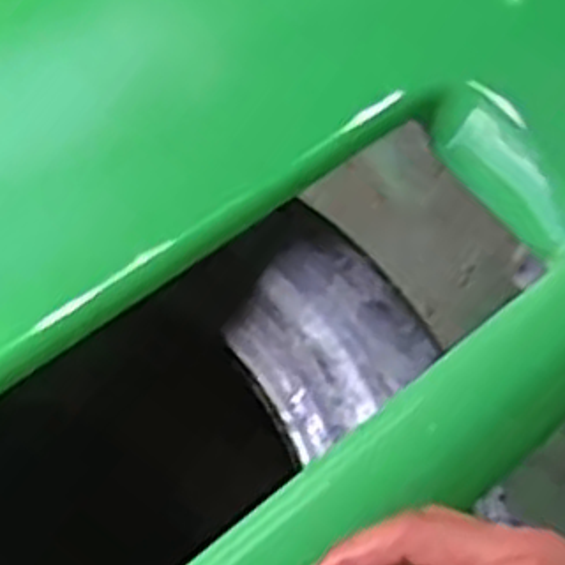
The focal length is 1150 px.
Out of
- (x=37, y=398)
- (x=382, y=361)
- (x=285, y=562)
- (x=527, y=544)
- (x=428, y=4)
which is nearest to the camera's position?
(x=527, y=544)

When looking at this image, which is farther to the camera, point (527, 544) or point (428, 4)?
point (428, 4)

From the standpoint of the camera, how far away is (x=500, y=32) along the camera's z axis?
104.5 cm

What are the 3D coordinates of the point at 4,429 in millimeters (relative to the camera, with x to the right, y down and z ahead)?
(-214, 113, 897)

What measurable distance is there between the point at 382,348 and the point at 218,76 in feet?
1.81

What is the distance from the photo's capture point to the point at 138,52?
1.14 metres

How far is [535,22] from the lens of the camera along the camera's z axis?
3.464 ft

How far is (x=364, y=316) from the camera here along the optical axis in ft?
2.14

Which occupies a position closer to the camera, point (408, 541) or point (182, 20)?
point (408, 541)

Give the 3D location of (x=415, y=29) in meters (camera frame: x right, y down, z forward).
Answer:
(0.124, -0.234, 1.049)

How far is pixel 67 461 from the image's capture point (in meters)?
0.91

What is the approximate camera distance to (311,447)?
25.26 inches

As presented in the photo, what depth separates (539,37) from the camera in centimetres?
106.0

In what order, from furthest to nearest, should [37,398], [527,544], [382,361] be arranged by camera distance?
1. [37,398]
2. [382,361]
3. [527,544]

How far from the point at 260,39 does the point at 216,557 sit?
0.64m

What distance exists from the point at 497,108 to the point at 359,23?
0.39m

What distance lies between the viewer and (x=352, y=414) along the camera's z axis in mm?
637

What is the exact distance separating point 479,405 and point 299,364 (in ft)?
0.36

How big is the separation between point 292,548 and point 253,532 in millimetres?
20

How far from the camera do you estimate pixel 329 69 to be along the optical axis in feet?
3.58

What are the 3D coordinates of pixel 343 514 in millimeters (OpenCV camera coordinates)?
(29, 112, 572)

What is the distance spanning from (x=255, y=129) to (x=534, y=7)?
29.5 cm
